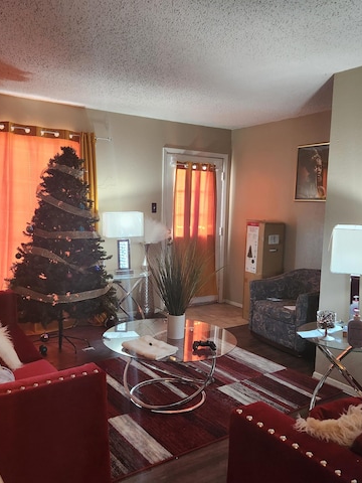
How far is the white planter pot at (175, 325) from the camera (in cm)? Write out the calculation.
Edge pixels: (175, 315), (175, 340)
Actual span ≈ 17.2 cm
Span in pixels = 340 - 315 = 25 px
Focal length ≈ 390 px
Depth = focal length × actual span / span in pixels = 390 × 17.2 / 25 = 268.3 cm
